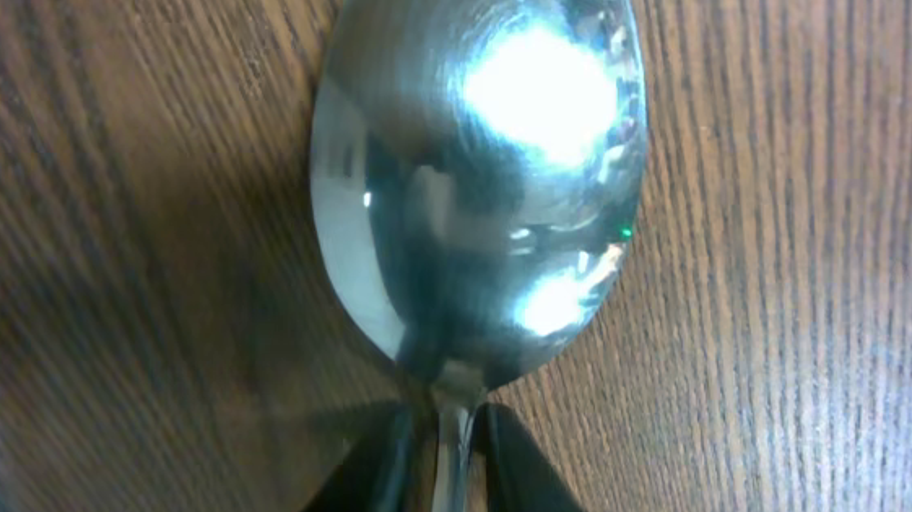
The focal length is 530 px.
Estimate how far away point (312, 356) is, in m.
0.091
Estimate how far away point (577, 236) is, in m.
0.074
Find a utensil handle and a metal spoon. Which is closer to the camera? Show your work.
Utensil handle: pixel (456, 415), depth ≈ 9.1 cm
Metal spoon: pixel (477, 161), depth ≈ 7.0 cm
Depths: 7.0 < 9.1
Answer: metal spoon
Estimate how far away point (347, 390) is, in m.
0.094
